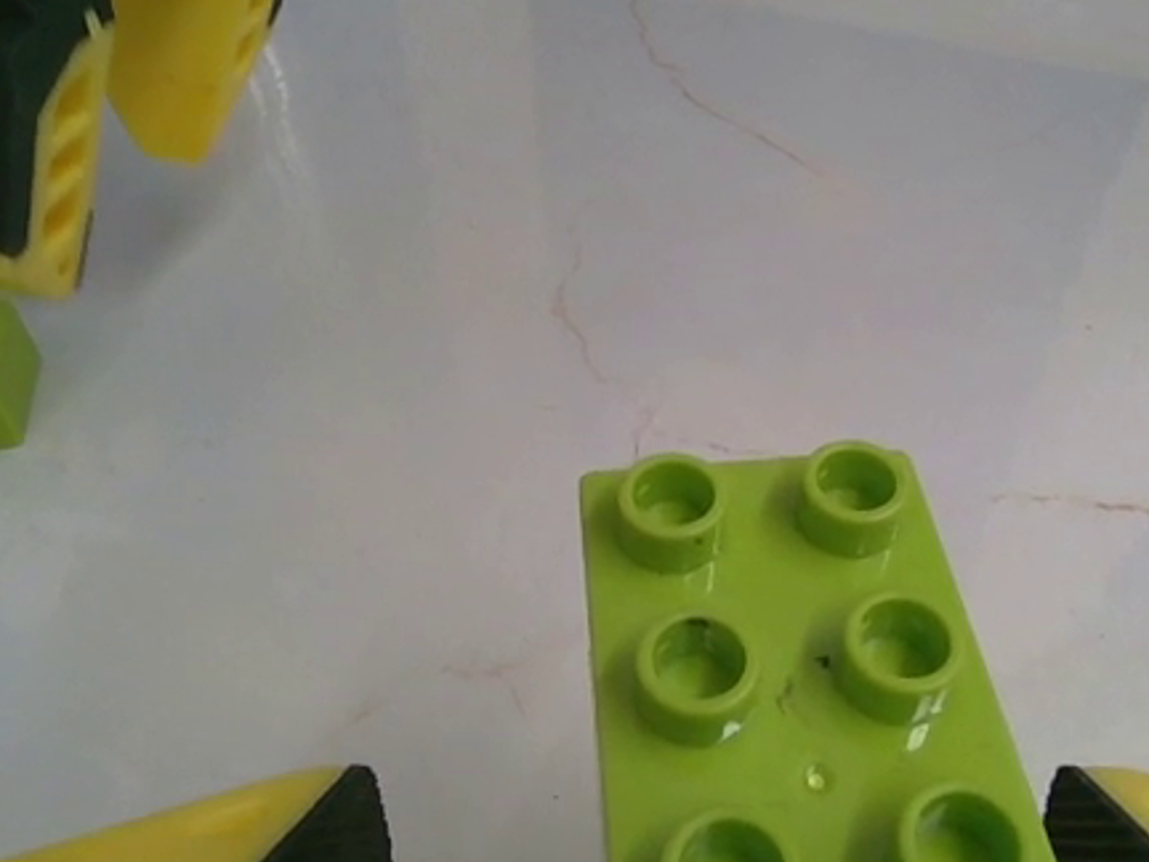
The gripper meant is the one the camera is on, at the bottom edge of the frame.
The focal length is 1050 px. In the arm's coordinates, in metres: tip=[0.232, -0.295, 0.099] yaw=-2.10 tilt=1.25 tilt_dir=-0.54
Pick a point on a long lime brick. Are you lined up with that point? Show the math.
Long lime brick: at (783, 647)
Going straight down, the gripper lands at: (715, 821)
Offset right in the picture ≈ 0.004 m
Offset up in the picture ≈ 0.005 m
Picture right, in the arm's axes = (cos(yaw), sin(yaw)) = (cos(-2.10), sin(-2.10)) = (-0.505, -0.863)
Picture up, in the arm's axes = (-sin(yaw), cos(yaw)) = (0.863, -0.505)
Move = offset right · picture right + offset up · picture up = 0.004 · (-0.505, -0.863) + 0.005 · (0.863, -0.505) = (0.002, -0.006) m
New position = tip + move = (0.232, -0.295) + (0.002, -0.006) = (0.234, -0.301) m
Length of the move = √(0.002² + (-0.006)²) = 0.006 m
Lined up (within 0.02 m)? 0.006 < 0.02, so yes
